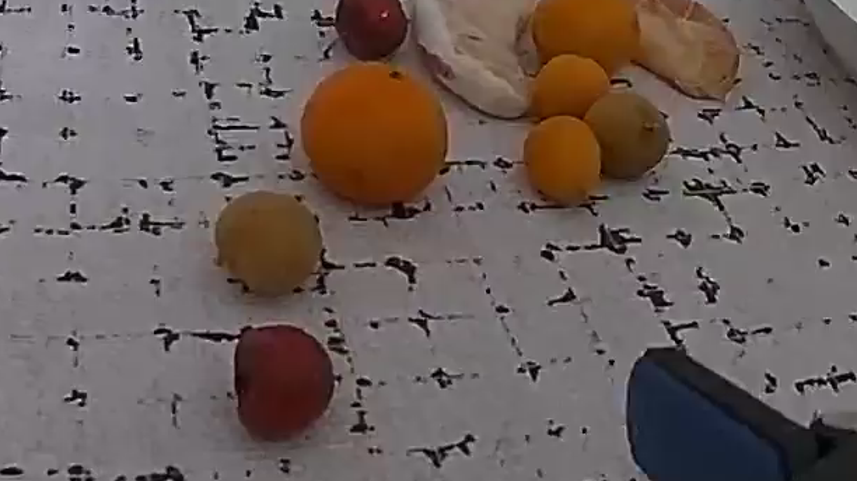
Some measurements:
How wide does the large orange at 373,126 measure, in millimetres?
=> That'd be about 41 mm.
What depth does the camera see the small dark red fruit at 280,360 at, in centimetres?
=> Depth: 22 cm.
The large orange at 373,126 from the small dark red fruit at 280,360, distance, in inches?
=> Close to 3 in.
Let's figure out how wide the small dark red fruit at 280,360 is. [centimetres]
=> 2 cm wide.
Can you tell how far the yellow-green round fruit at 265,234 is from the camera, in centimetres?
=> It's 26 cm away.
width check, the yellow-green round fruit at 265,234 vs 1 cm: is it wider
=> yes
